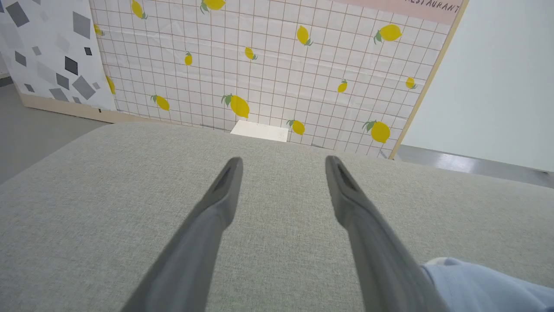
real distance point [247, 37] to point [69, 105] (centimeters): 97.8
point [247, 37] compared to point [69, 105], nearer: point [247, 37]
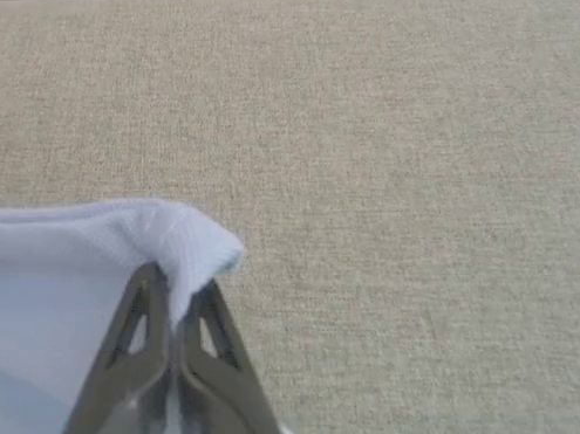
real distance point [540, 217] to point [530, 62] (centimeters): 7.9
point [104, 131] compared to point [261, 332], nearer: point [261, 332]
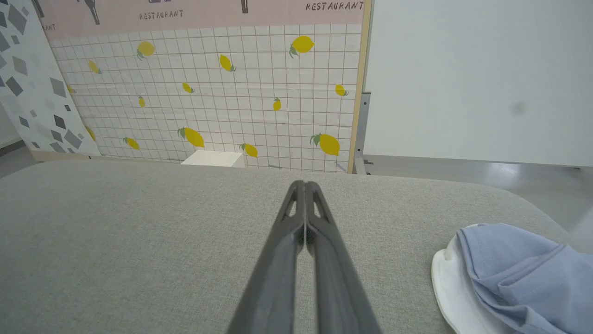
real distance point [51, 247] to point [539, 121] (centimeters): 146.8
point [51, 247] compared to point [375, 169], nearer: point [51, 247]
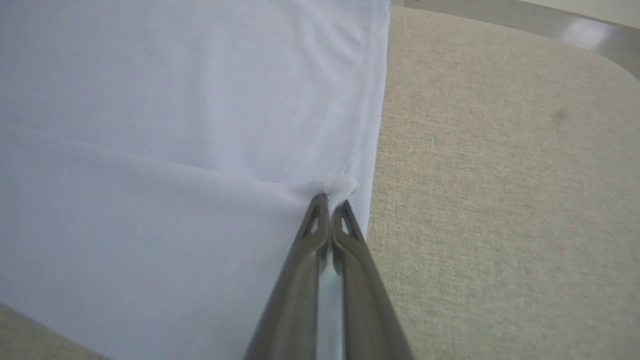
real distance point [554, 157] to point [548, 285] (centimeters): 8.8
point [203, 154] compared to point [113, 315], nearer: point [113, 315]
